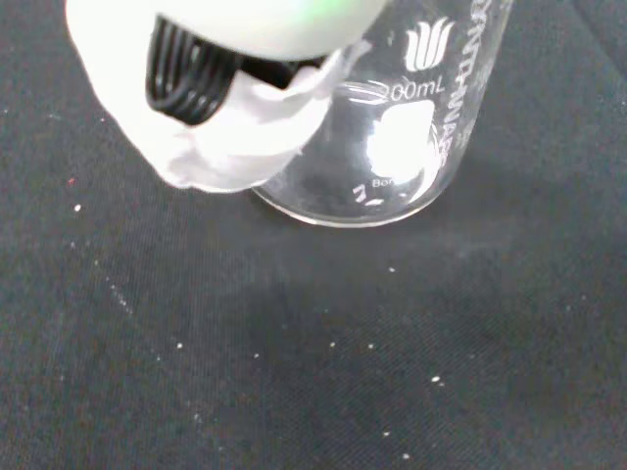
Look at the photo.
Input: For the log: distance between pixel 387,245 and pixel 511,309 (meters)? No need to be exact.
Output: 0.03m
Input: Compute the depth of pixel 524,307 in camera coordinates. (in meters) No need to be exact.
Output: 0.14m
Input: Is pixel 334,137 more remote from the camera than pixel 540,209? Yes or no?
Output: no
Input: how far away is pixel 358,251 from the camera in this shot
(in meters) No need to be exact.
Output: 0.15m
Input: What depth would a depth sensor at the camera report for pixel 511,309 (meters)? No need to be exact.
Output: 0.14m
